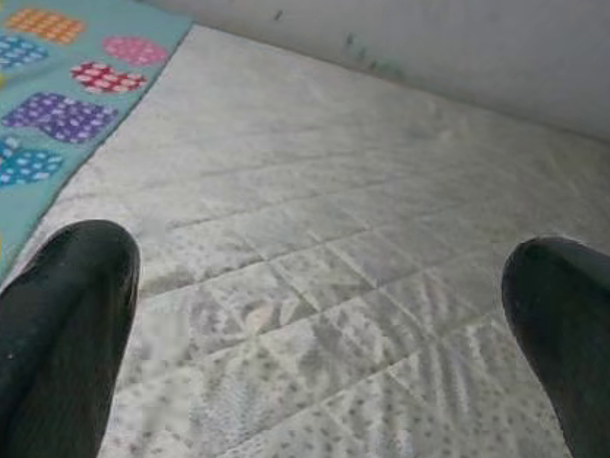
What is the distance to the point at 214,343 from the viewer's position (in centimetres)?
59.9

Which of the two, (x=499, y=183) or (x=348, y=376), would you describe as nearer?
(x=348, y=376)

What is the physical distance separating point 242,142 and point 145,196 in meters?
0.25

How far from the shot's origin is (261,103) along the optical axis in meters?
1.13

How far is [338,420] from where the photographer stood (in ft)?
1.84

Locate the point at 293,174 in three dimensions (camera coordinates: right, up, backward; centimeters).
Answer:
(-1.9, 8.5, -93.3)

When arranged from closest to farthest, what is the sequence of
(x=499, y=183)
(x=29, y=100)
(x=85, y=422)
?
(x=85, y=422) < (x=29, y=100) < (x=499, y=183)

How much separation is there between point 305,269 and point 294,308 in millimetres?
75

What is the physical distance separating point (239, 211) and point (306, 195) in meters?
0.13

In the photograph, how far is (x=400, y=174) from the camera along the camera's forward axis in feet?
3.42

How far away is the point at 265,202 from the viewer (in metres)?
0.84

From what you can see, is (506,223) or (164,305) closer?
(164,305)

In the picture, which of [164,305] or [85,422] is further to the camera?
[164,305]

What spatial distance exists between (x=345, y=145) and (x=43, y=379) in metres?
1.04

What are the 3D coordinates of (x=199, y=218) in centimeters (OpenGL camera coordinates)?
(-13.6, 1.3, -76.7)

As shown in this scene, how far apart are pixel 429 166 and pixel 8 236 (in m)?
0.74

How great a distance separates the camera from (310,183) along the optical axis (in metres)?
0.93

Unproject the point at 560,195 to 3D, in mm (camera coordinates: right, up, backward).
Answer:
(502, 66, -1179)

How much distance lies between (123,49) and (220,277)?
670 millimetres

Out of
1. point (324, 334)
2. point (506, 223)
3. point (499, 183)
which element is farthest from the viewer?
point (499, 183)

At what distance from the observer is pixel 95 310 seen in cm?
8.0

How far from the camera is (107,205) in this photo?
0.73 metres

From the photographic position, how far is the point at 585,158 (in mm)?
1404
